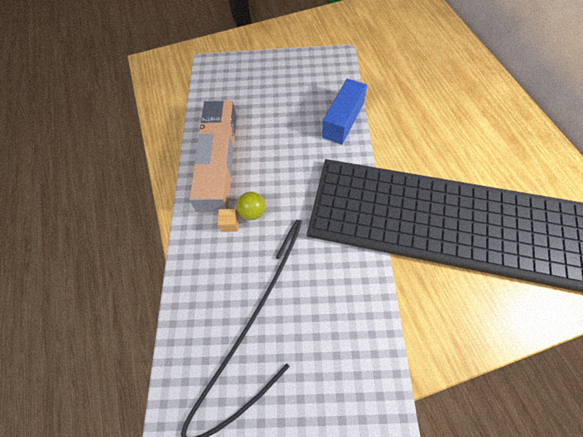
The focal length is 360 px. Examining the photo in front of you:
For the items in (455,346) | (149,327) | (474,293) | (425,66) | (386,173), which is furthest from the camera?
(149,327)

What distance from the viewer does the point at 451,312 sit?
0.46 metres

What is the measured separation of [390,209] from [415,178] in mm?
65

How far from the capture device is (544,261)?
462 millimetres

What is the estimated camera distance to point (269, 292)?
47.2 centimetres

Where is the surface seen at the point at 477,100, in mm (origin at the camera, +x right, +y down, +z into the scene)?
(315, -199, 611)

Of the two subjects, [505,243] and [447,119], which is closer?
[505,243]

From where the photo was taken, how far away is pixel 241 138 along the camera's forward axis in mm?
597

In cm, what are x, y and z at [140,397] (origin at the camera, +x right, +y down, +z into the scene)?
(-50.3, 59.6, 120.3)

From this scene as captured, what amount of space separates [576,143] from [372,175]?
0.39 metres

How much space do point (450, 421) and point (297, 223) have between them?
100.7 cm

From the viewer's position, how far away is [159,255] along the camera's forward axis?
143.2cm

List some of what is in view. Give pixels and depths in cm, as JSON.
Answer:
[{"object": "keyboard", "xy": [451, 223], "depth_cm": 49.2}, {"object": "cube", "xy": [228, 220], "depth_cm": 50.1}, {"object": "ball", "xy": [251, 205], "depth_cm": 49.3}]

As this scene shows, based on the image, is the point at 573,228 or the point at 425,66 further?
the point at 425,66

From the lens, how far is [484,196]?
20.01 inches

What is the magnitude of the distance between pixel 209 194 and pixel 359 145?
250mm

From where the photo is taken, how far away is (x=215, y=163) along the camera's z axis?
52.9 centimetres

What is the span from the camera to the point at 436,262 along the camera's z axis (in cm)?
48.1
